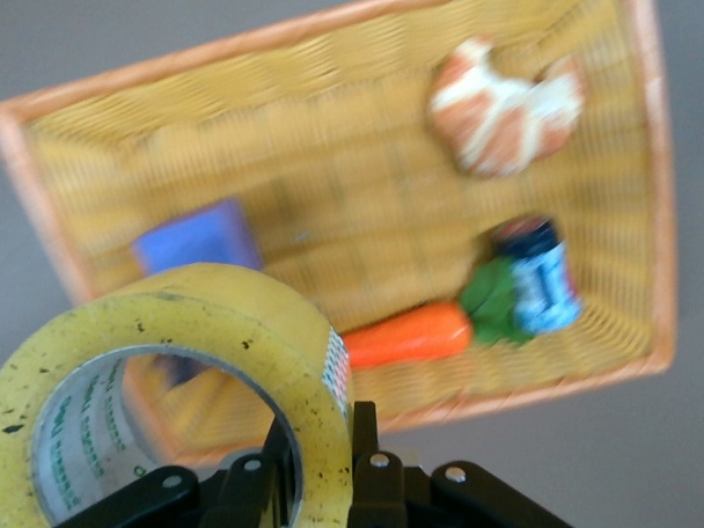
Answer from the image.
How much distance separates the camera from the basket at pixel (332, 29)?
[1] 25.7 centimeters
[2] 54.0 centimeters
1
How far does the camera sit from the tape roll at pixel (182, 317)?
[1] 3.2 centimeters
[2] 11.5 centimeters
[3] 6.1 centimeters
2
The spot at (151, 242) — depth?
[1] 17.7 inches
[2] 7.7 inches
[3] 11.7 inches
3
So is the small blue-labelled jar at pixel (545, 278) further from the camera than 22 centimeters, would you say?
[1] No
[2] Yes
2
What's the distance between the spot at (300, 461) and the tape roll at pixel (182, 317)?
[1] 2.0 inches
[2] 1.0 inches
1
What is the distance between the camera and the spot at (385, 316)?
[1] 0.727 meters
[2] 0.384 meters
2
